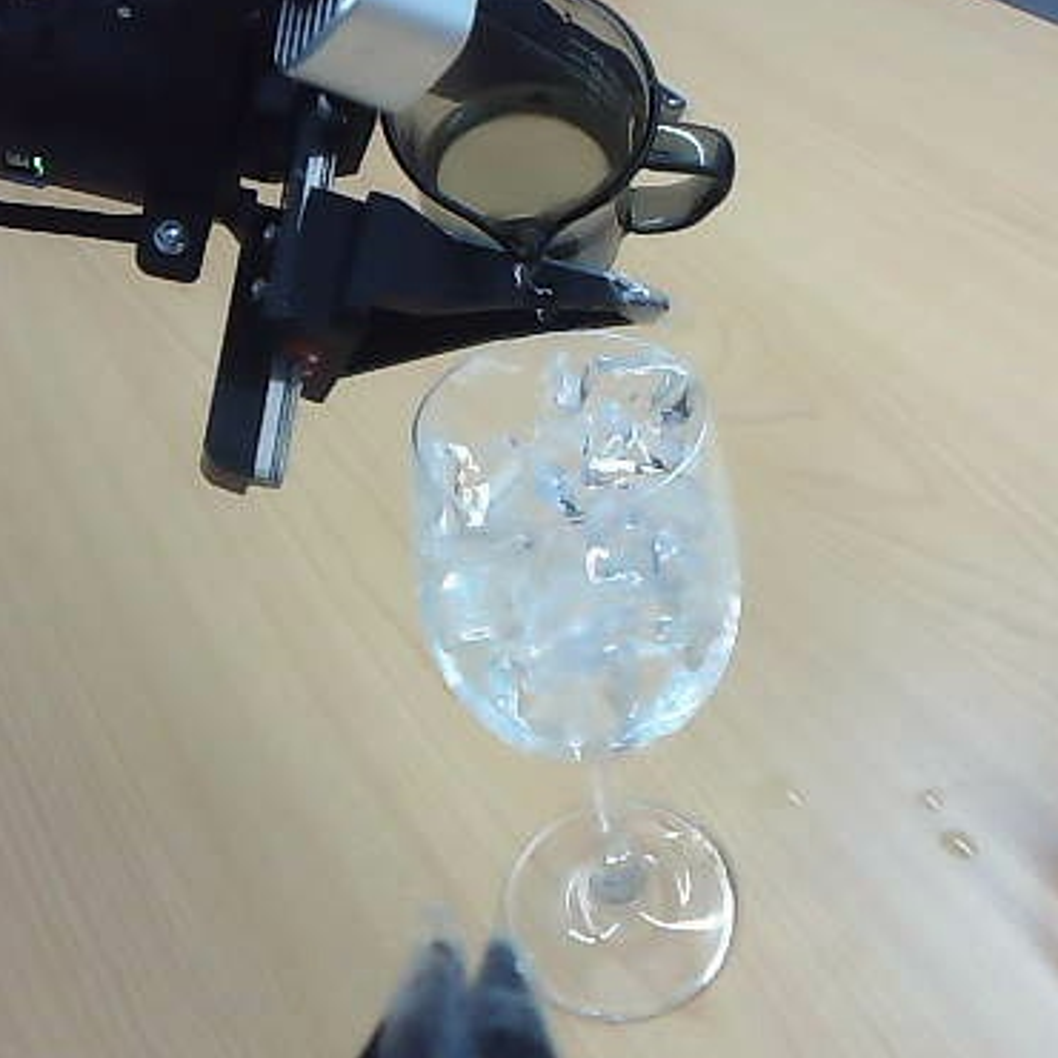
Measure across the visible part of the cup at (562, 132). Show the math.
Real span ≈ 5.9 cm
Edges: (463, 232), (645, 50)
Apparent span = √((645 − 463)² + (232 − 50)²) = 257 px
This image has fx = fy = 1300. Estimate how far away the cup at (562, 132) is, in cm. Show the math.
Depth = focal length × real span ÷ apparent span = 1300 × 5.9 ÷ 257 = 29.8 cm
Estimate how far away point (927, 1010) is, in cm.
38.0
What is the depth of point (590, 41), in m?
0.290
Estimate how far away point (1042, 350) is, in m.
0.605
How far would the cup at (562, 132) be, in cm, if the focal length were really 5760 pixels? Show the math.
Depth = focal length × real span ÷ apparent span = 5760 × 5.9 ÷ 257 = 132.2 cm
